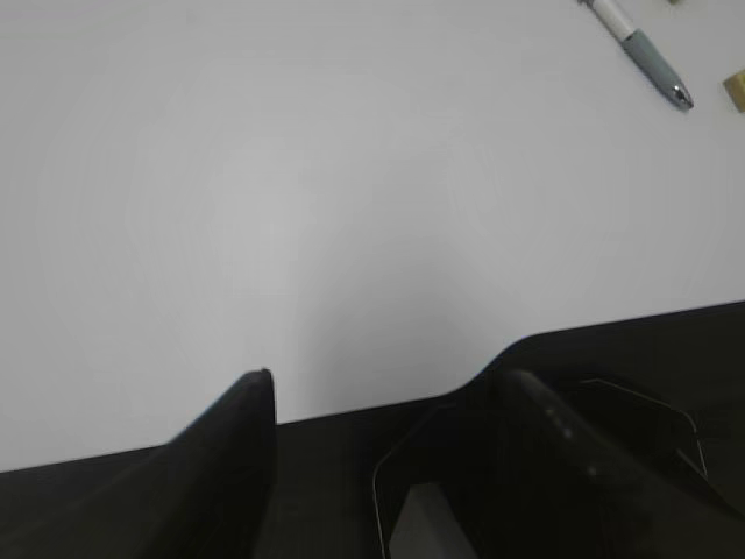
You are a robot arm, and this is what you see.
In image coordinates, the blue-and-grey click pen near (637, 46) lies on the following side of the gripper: right.
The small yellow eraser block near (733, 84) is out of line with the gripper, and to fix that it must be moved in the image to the left.
